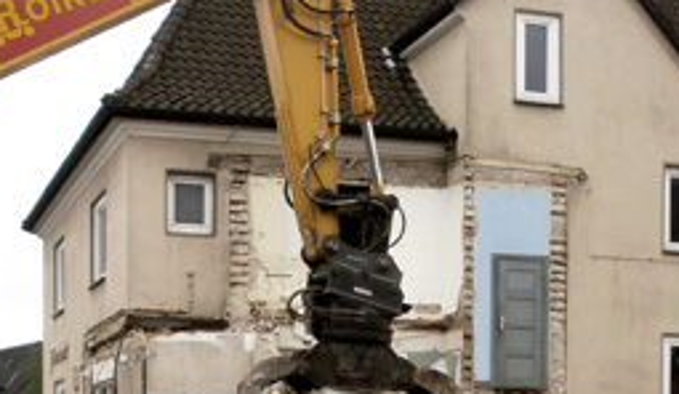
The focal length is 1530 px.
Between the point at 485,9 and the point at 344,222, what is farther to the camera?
the point at 485,9

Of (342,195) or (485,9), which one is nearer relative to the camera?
(342,195)

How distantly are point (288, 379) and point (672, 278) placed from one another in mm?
12277

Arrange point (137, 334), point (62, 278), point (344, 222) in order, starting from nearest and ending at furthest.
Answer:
point (344, 222)
point (137, 334)
point (62, 278)

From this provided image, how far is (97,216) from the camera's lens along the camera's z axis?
68.1 feet

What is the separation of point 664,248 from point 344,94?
4913 millimetres

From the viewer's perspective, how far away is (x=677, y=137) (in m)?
20.5

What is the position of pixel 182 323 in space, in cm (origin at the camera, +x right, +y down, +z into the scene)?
(-188, 151, 1827)

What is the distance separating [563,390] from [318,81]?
939 centimetres

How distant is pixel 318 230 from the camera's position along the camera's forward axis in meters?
10.2

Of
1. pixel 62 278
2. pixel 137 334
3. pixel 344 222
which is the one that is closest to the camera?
pixel 344 222

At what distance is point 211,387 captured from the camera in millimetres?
18070

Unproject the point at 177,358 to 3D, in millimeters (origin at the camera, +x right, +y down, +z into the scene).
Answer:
(-1918, 1905, 18058)

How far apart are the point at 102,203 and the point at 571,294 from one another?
6.28m

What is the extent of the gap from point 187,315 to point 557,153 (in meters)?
5.28

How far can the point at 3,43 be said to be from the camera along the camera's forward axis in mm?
10619

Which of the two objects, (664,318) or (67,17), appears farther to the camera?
(664,318)

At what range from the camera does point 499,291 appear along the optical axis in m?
19.1

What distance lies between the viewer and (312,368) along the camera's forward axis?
8.79 m

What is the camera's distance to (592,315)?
1979 cm

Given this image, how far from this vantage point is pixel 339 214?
10.0 meters

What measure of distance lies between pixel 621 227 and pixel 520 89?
7.52 feet

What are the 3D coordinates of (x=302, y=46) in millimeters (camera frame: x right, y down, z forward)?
(-271, -1099, 11186)
